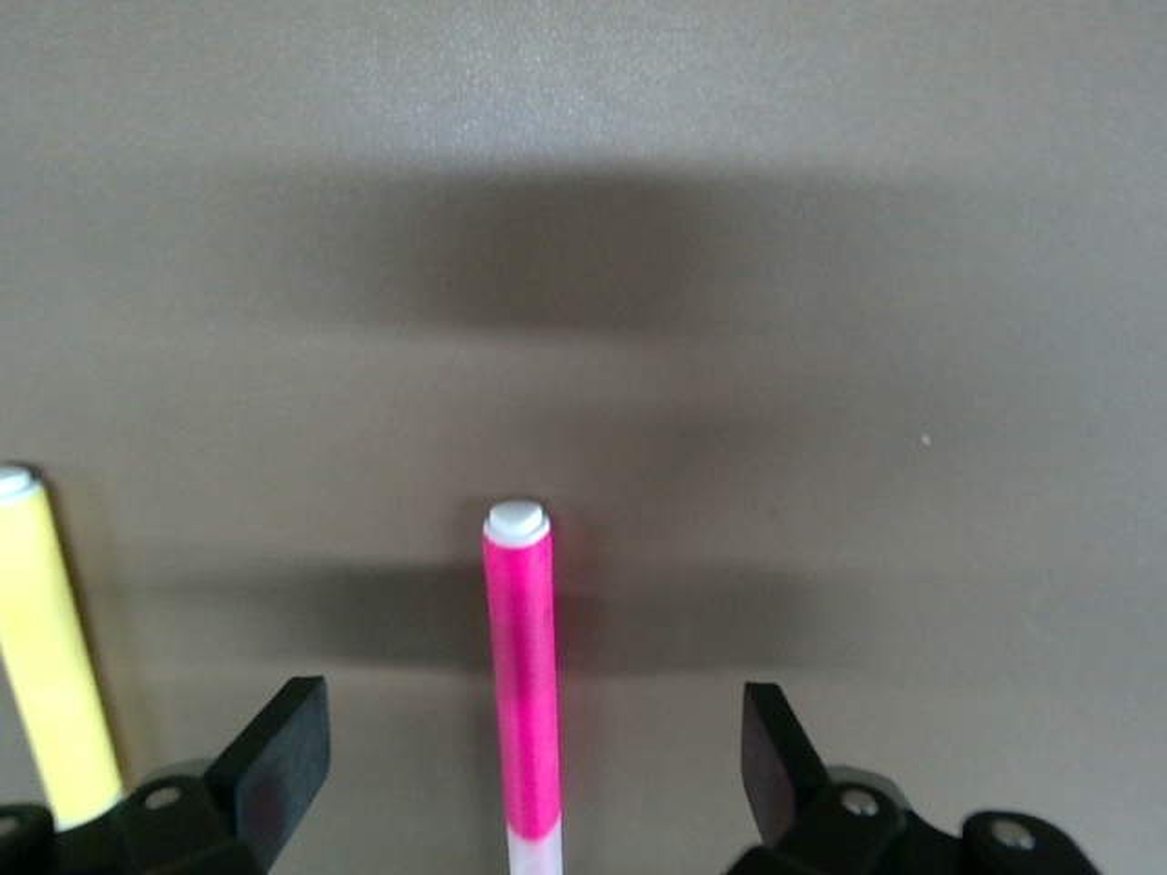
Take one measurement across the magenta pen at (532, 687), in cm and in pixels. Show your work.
True size ≈ 1.6 cm
Endpoints: (494, 689), (556, 687)
Size in pixels = √((556 − 494)² + (689 − 687)²) = 62 px
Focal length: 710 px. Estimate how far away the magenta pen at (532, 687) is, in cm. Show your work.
Depth = focal length × true size ÷ size in pixels = 710 × 1.6 ÷ 62 = 18.3 cm
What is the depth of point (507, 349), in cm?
15.8
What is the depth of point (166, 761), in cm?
19.6
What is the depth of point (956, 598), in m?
0.181
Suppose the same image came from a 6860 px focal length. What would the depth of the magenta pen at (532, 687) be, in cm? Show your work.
Depth = focal length × true size ÷ size in pixels = 6860 × 1.6 ÷ 62 = 177.0 cm
